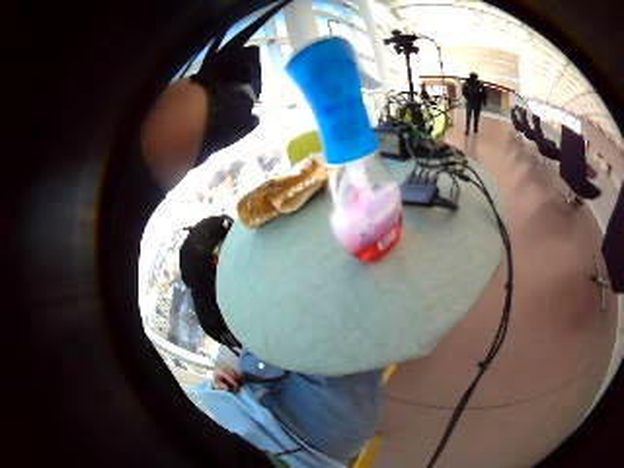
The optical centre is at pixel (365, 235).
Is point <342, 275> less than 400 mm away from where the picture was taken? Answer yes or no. Yes.
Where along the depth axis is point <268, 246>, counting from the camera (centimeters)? 31.0 cm.
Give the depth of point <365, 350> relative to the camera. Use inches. 6.3 in.
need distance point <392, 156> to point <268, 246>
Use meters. 0.401 m.
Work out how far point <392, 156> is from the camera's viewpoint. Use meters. 0.420 m.
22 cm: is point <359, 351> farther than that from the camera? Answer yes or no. No.
